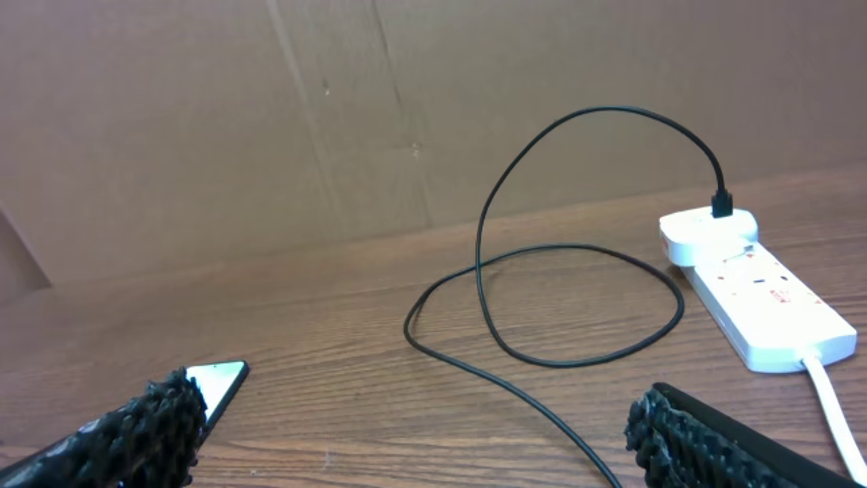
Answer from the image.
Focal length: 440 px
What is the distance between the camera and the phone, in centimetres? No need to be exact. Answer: Approximately 44 cm.
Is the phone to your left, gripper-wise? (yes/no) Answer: Yes.
